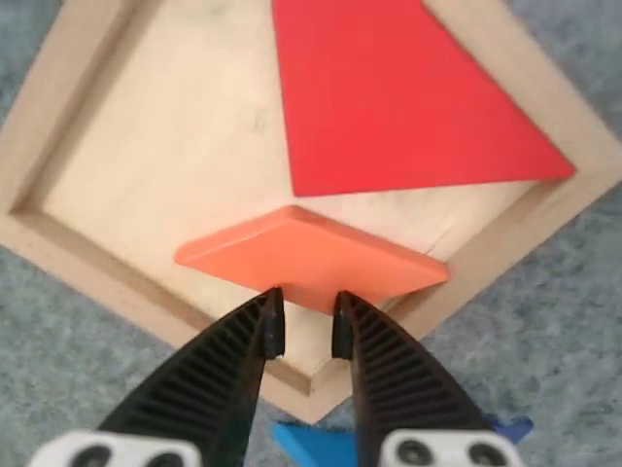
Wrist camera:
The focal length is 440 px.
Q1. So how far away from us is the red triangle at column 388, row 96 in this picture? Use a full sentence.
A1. Seen from the camera, the red triangle at column 388, row 96 lies at a depth of 4.3 inches.

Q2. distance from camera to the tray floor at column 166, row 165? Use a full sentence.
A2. In camera coordinates, the tray floor at column 166, row 165 has a depth of 5.0 inches.

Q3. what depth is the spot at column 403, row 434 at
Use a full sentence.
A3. The camera is separated from the spot at column 403, row 434 by 3.0 inches.

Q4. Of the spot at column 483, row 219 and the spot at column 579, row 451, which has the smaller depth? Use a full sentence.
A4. Of the spot at column 483, row 219 and the spot at column 579, row 451, the shallower in depth is the spot at column 483, row 219.

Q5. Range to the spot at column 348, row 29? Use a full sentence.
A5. From the look of it, the spot at column 348, row 29 is 4.1 inches from the camera.

